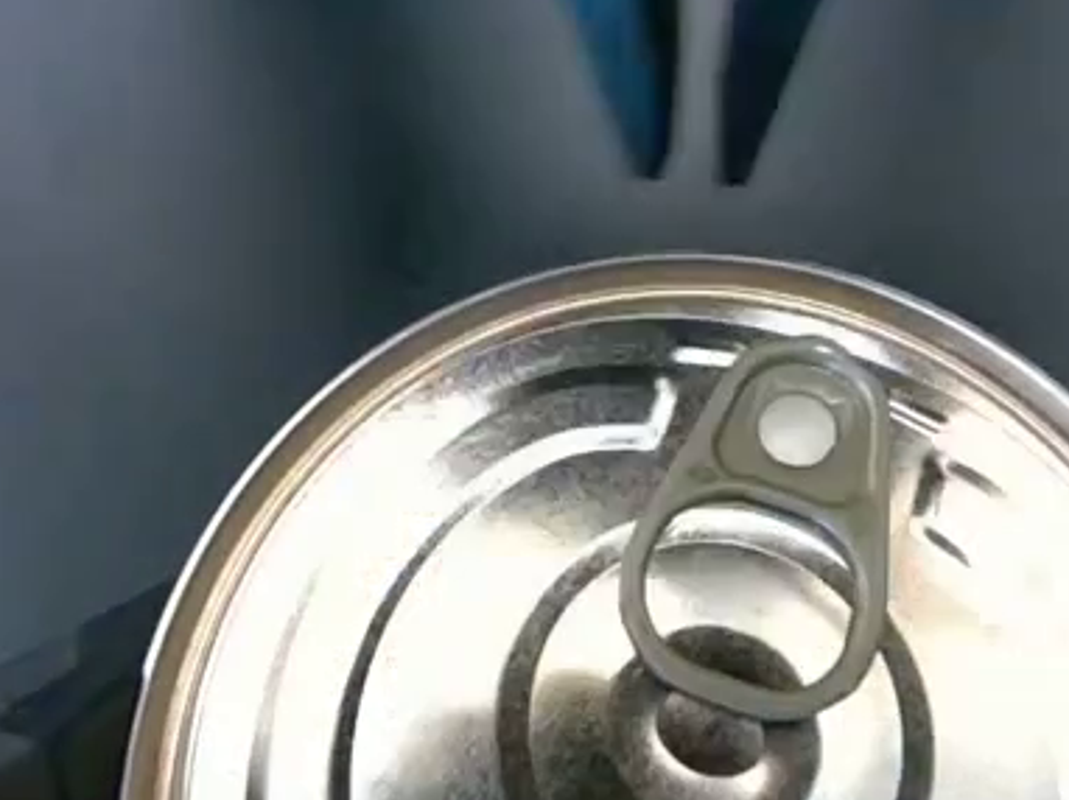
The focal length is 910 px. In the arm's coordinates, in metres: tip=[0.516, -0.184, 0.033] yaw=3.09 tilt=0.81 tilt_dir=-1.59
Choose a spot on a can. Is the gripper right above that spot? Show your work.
Can: at (717, 616)
Where the gripper would land: (668, 554)
Error right in the picture ~ 0.002 m
Error up in the picture ~ -0.014 m
Picture right, in the arm's axes = (cos(yaw), sin(yaw)) = (cos(3.09), sin(3.09)) = (-0.999, 0.052)
Picture up, in the arm's axes = (-sin(yaw), cos(yaw)) = (-0.052, -0.999)
Move = error right * picture right + error up * picture up = 0.002 * (-0.999, 0.052) + (-0.014) * (-0.052, -0.999) = (-0.001, 0.014) m
Target = tip + move = (0.516, -0.184) + (-0.001, 0.014) = (0.515, -0.170) m
Length of the move = sqrt((-0.001)**2 + 0.014**2) = 0.014 m
Lined up (within 0.02 m)? 0.014 < 0.02, so yes
